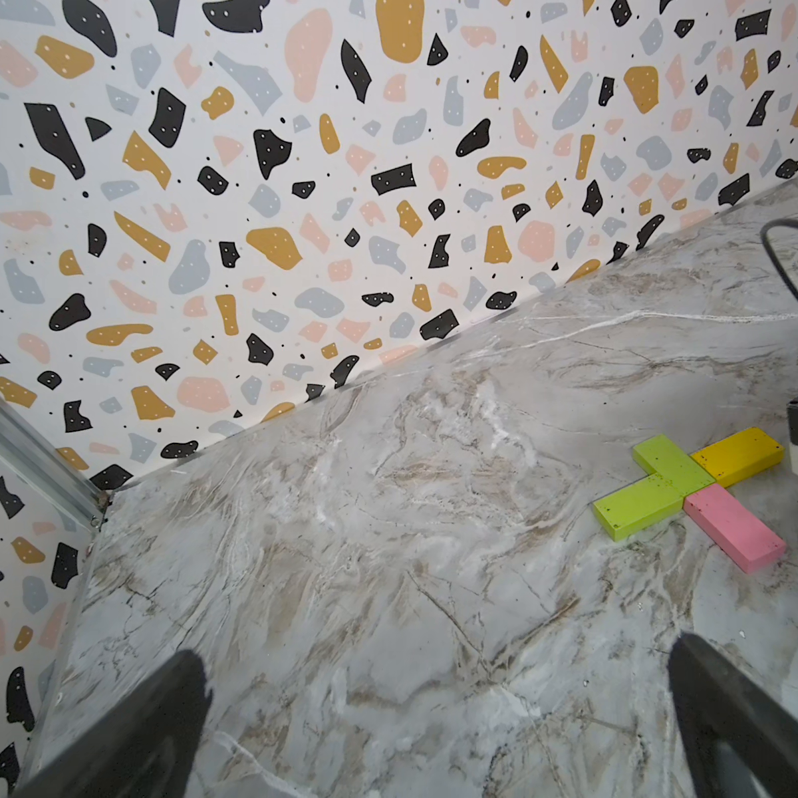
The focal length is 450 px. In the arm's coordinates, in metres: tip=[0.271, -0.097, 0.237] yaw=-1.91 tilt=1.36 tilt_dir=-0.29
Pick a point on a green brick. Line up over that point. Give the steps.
Green brick: at (658, 453)
Spot straight below the gripper: below the picture
Offset right in the picture ≈ 0.151 m
Offset up in the picture ≈ 0.227 m
Picture right, in the arm's axes = (cos(yaw), sin(yaw)) = (cos(-1.91), sin(-1.91)) = (-0.333, -0.943)
Picture up, in the arm's axes = (-sin(yaw), cos(yaw)) = (0.943, -0.333)
Move = offset right * picture right + offset up * picture up = 0.151 * (-0.333, -0.943) + 0.227 * (0.943, -0.333) = (0.164, -0.218) m
Goal = tip + move = (0.271, -0.097) + (0.164, -0.218) = (0.435, -0.315) m
Distance to move = sqrt(0.164^2 + (-0.218)^2) = 0.273 m
Already lined up (within 0.02 m)? 0.273 >= 0.02, so no
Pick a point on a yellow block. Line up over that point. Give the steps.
Yellow block: at (742, 455)
Spot straight below the gripper: below the picture
Offset right in the picture ≈ 0.208 m
Offset up in the picture ≈ 0.210 m
Picture right, in the arm's axes = (cos(yaw), sin(yaw)) = (cos(-1.91), sin(-1.91)) = (-0.333, -0.943)
Picture up, in the arm's axes = (-sin(yaw), cos(yaw)) = (0.943, -0.333)
Move = offset right * picture right + offset up * picture up = 0.208 * (-0.333, -0.943) + 0.210 * (0.943, -0.333) = (0.129, -0.266) m
Goal = tip + move = (0.271, -0.097) + (0.129, -0.266) = (0.400, -0.363) m
Distance to move = sqrt(0.129^2 + (-0.266)^2) = 0.296 m
Already lined up (within 0.02 m)? 0.296 >= 0.02, so no
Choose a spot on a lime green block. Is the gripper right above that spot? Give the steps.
Lime green block: at (644, 503)
Spot straight below the gripper: below the picture
Offset right in the picture ≈ 0.124 m
Offset up in the picture ≈ 0.183 m
Picture right, in the arm's axes = (cos(yaw), sin(yaw)) = (cos(-1.91), sin(-1.91)) = (-0.333, -0.943)
Picture up, in the arm's axes = (-sin(yaw), cos(yaw)) = (0.943, -0.333)
Move = offset right * picture right + offset up * picture up = 0.124 * (-0.333, -0.943) + 0.183 * (0.943, -0.333) = (0.131, -0.178) m
Goal = tip + move = (0.271, -0.097) + (0.131, -0.178) = (0.402, -0.275) m
Distance to move = sqrt(0.131^2 + (-0.178)^2) = 0.221 m
Lined up (within 0.02 m)? 0.221 >= 0.02, so no
